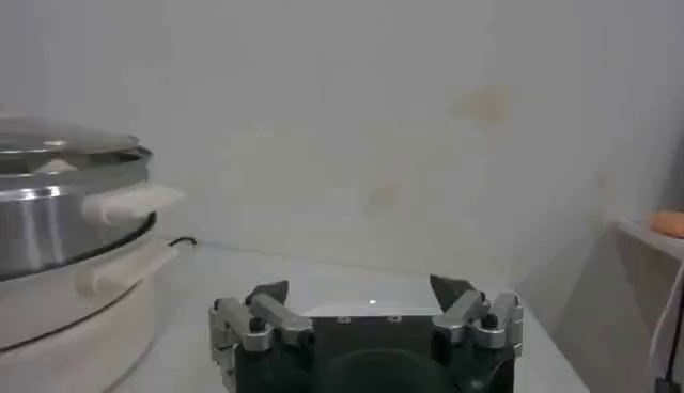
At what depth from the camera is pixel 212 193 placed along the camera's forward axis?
67.6 centimetres

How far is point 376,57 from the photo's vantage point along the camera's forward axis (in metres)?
0.583

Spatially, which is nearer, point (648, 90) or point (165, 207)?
point (165, 207)

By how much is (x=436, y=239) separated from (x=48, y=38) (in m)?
0.817

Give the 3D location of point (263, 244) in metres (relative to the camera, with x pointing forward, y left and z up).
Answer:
(0.684, 0.159, -0.083)

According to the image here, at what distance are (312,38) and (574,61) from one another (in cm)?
42.4

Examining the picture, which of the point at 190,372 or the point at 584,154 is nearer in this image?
the point at 190,372

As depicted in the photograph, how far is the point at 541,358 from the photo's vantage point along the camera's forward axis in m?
0.452

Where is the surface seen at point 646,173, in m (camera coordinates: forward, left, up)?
(0.570, -0.500, 0.046)

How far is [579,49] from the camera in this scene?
54.1 cm

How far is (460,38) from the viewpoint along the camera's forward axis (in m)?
0.560

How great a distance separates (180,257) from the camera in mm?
632

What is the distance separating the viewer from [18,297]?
9.91 inches

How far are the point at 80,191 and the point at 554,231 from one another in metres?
0.670

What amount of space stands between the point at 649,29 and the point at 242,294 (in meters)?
0.738

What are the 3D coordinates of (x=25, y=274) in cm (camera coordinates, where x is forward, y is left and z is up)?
(25.0, 23.2, -5.3)

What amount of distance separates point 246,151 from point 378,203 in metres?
0.264

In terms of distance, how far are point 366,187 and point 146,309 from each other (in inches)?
15.28

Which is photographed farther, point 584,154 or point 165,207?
point 584,154

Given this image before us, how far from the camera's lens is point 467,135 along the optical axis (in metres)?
0.592

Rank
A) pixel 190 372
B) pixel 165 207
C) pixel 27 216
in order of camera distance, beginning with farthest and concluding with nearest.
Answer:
pixel 190 372 > pixel 165 207 > pixel 27 216

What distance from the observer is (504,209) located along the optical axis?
0.611m

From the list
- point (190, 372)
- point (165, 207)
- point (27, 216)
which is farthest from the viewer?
point (190, 372)
